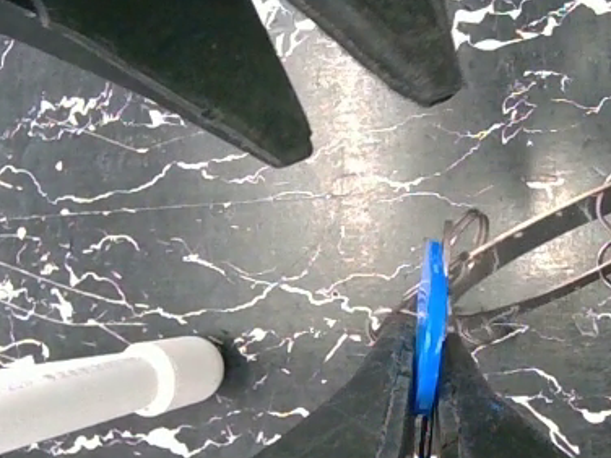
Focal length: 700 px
Camera-to-spot at pixel x=177, y=301 range?
(A) 0.550 metres (B) 0.393 metres
B
Camera-to-spot at pixel x=424, y=171 range?
(A) 0.323 metres (B) 0.599 metres (C) 0.174 metres
A
Camera-to-spot at pixel x=457, y=20 range?
(A) 0.497 metres (B) 0.128 metres (C) 0.201 metres (D) 0.316 metres
D
Camera-to-spot at pixel x=478, y=351 range?
(A) 0.152 metres (B) 0.308 metres
B
Camera-to-spot at pixel x=192, y=379 range?
(A) 0.344 metres (B) 0.721 metres
A
Camera-to-spot at pixel x=566, y=294 range?
(A) 0.288 metres (B) 0.171 metres
A
camera to the spot at pixel x=163, y=390 distance pls
(A) 0.596 metres (B) 0.332 metres
B
How distant is the spot at pixel x=192, y=379 from the spot at pixel x=163, y=390?
0.016 metres
